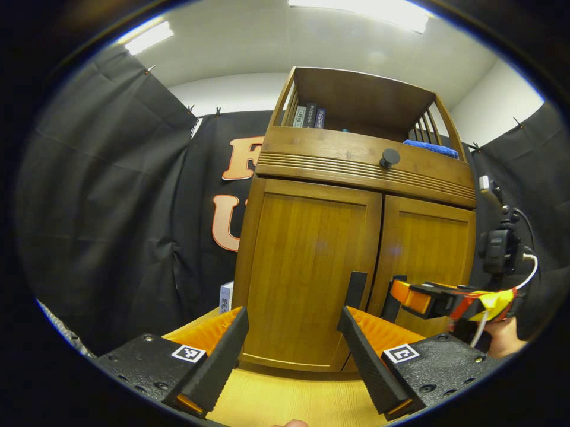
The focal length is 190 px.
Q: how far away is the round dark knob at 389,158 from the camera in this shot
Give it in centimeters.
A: 33.5
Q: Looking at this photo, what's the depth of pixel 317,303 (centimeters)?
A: 34.0
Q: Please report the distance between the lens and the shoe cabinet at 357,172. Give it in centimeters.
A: 37.9
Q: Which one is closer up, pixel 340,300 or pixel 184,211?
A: pixel 340,300
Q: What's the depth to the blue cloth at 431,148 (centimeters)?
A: 38.2
